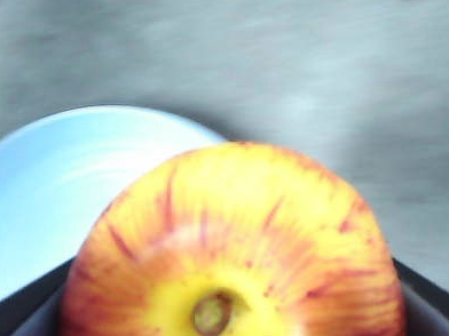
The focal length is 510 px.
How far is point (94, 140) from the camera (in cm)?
29.1
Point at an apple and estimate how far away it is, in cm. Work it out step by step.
Position in the image: (235, 277)
Opposite edges: (64, 292), (400, 292)
Size in pixels = 400 − 64 = 336 px
Physical size ≈ 6.5 cm
Distance = focal length × physical size ÷ size in pixels = 510 × 6.5 ÷ 336 = 9.9 cm
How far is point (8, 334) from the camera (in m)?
0.088
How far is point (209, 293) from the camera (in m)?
0.092
